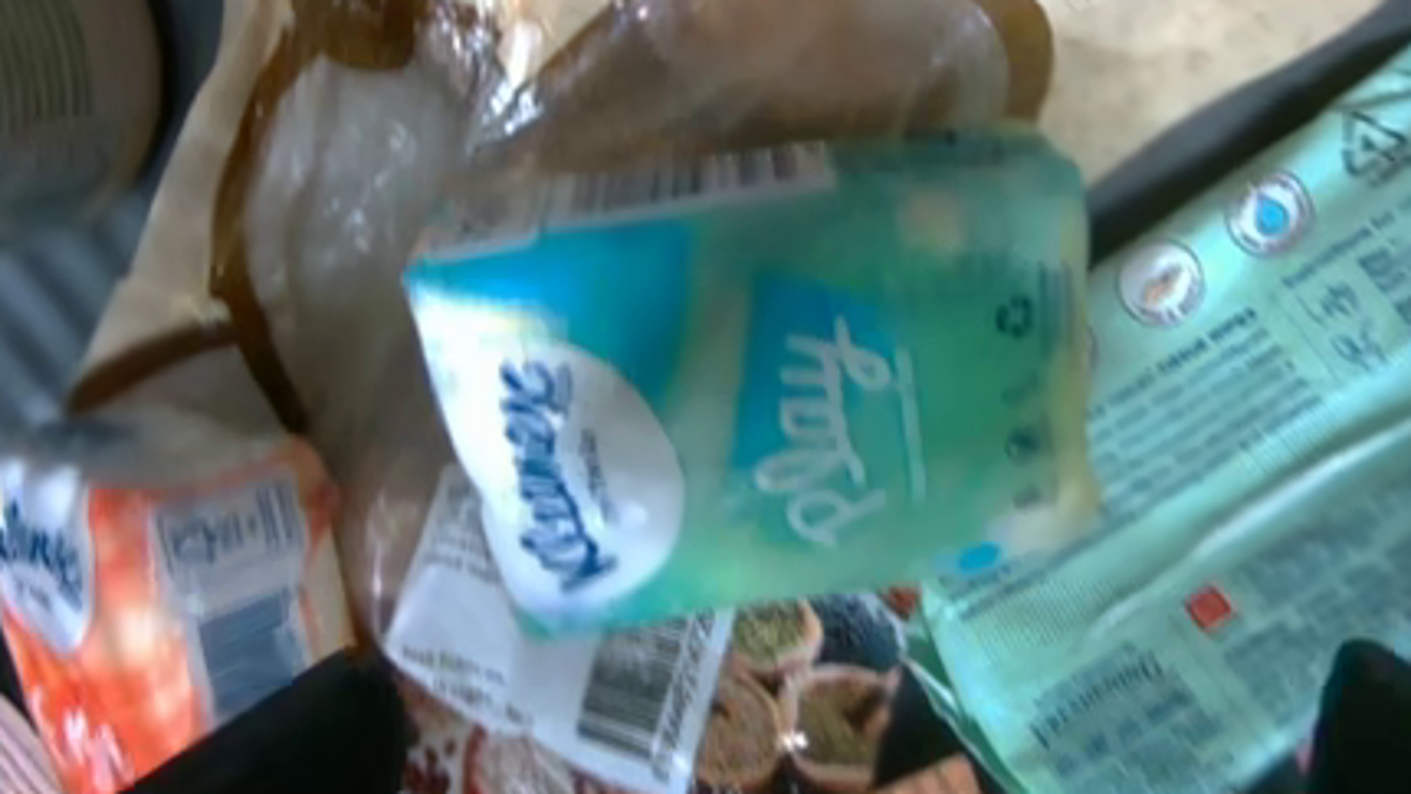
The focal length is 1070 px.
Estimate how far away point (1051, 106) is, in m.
0.142
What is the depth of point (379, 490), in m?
0.158
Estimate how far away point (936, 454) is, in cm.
12.2
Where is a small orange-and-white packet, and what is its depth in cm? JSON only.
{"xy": [149, 513], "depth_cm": 13.3}
